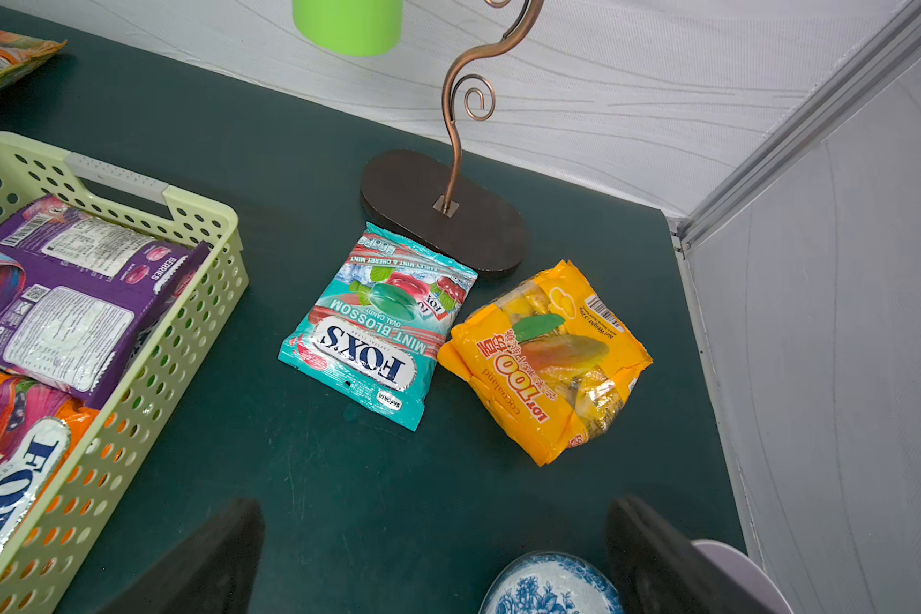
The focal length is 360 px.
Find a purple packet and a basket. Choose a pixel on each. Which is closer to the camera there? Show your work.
Purple packet: at (54, 298), depth ≈ 26.5 cm
Basket: at (86, 489), depth ≈ 22.0 cm
Compare the depths: 22.0 < 26.5
Closer to the camera: basket
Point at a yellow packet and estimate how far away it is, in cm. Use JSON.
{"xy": [547, 356], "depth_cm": 33.8}
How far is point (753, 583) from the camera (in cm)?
26.5
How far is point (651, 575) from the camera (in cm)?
7.7
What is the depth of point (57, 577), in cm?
22.2
